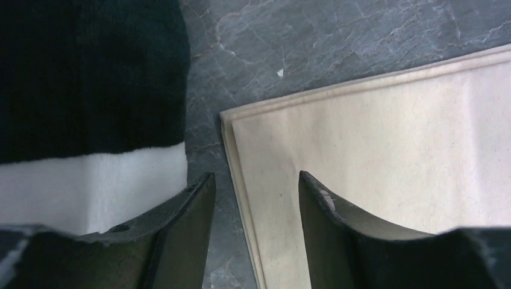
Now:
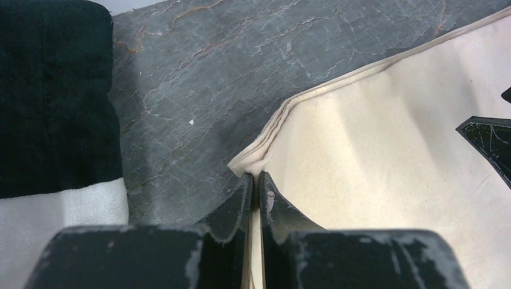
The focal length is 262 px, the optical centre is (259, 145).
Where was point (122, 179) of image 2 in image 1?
[181, 145]
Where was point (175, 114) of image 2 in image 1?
[258, 57]
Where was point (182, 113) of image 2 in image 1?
[269, 57]
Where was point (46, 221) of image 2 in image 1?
[55, 213]
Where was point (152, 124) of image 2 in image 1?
[223, 66]
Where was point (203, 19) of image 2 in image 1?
out of view
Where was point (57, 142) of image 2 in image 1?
[89, 64]
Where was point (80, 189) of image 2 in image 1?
[119, 154]
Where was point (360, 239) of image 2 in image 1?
on the gripper
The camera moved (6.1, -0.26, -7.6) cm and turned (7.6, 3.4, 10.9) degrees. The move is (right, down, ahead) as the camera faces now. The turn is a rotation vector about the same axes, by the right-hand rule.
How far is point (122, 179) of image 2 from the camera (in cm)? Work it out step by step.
In image 1: (181, 145)
Lens distortion: small
Corrected for the turn = (181, 145) rotated by (-7.6, -3.4, -10.9) degrees = (168, 197)
Disparity in x = 168 - 122 = 46 px
Pixels from centre = 168 - 259 = -91 px
Depth = (focal length * move right - pixels from centre * move ahead) / disparity = (262 * 6.1 - (-91) * (-7.6)) / 46 = (1598.2 - 691.6) / 46 = 906.6 / 46 = 19.7 cm
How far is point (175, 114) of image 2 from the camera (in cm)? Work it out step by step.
In image 1: (258, 57)
Lens distortion: small
Corrected for the turn = (258, 57) rotated by (-7.6, -3.4, -10.9) degrees = (230, 97)
Disparity in x = 230 - 175 = 55 px
Pixels from centre = 230 - 259 = -29 px
Depth = (focal length * move right - pixels from centre * move ahead) / disparity = (262 * 6.1 - (-29) * (-7.6)) / 55 = (1598.2 - 220.4) / 55 = 1377.8 / 55 = 25.1 cm
